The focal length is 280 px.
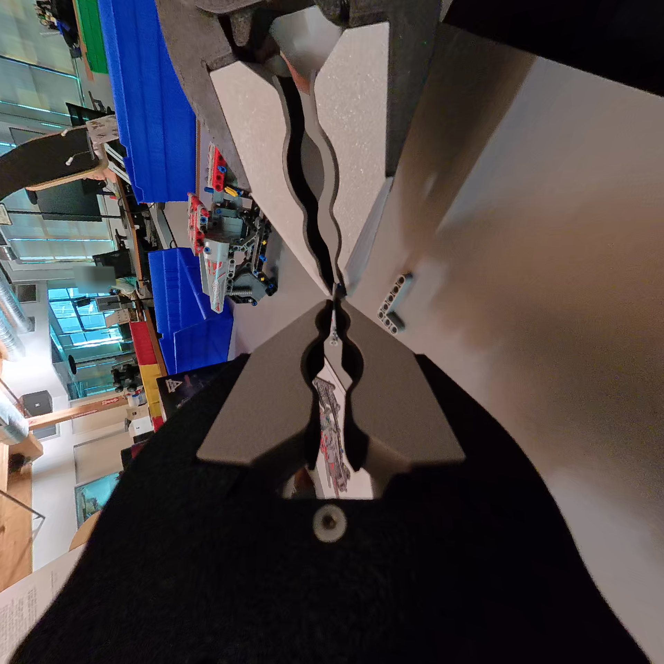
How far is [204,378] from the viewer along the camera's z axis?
0.46 meters

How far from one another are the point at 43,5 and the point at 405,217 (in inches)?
148.53

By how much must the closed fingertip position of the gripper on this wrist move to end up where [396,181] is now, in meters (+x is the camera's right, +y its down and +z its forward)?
(0.043, -0.085, 0.032)

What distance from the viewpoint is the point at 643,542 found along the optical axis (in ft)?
0.39

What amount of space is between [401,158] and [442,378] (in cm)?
15.6

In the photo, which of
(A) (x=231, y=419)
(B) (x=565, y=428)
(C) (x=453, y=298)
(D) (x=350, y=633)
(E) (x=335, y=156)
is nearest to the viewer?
(D) (x=350, y=633)

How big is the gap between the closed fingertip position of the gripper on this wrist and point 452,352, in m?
0.08

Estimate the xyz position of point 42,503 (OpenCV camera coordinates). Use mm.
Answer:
(-5186, 3078, 4994)

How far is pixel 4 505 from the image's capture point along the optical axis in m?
4.46

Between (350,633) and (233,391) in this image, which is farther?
(233,391)

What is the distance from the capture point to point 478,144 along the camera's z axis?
142 mm

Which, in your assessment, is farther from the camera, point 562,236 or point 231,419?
point 562,236

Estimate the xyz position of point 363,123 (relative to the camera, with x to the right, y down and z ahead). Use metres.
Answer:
(0.011, -0.072, 0.096)

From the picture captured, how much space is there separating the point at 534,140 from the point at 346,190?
0.09 meters

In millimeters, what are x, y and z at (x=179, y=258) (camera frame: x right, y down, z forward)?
(-316, -153, 576)

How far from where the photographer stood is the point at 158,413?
172.5 cm

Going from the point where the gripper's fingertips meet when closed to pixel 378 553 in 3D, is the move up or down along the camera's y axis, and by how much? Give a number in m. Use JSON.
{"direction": "down", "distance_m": 0.051}

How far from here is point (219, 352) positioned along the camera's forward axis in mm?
577

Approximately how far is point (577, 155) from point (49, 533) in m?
7.68

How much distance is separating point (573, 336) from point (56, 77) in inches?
302.08

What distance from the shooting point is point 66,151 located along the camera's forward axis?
2.908 feet

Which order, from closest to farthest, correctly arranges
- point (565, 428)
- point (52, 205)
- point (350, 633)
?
point (350, 633)
point (565, 428)
point (52, 205)

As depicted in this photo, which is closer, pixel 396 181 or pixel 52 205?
pixel 396 181

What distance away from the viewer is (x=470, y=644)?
0.04 meters

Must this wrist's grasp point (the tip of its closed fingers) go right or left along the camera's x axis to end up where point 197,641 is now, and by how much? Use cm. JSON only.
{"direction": "left", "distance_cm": 1.8}

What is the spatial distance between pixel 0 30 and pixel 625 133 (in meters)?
7.58

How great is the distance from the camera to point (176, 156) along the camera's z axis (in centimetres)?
50.9
